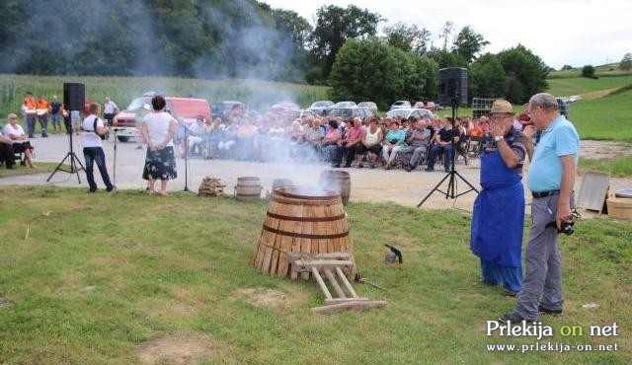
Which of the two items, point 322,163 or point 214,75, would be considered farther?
point 322,163

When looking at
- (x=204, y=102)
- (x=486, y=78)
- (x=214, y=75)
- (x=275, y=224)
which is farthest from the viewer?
(x=486, y=78)

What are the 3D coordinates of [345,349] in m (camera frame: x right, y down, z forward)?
(0.21, 1.19, 4.07)

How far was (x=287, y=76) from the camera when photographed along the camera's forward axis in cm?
1388

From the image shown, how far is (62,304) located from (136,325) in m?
0.75

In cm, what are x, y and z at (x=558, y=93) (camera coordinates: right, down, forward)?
(2989, -1102, 7088)

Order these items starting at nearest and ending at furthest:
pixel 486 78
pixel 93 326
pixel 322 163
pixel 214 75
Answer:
pixel 93 326
pixel 214 75
pixel 322 163
pixel 486 78

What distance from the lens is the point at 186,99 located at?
2253 centimetres

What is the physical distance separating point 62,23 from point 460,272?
1025cm

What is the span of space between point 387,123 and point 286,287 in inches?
463

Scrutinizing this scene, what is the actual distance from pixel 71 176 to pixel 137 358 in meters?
9.11

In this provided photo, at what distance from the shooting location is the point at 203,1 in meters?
11.8

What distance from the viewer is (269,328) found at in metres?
4.40

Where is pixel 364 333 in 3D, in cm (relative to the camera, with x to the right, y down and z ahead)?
(37, 115, 438)

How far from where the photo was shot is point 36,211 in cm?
802

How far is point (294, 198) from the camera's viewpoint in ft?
18.2

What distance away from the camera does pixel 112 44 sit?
13789mm

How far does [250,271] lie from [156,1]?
8323 millimetres

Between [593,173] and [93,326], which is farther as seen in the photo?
[593,173]

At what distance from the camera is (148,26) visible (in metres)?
12.1

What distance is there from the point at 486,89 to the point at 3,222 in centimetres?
6669

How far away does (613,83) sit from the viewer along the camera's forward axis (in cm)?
7844
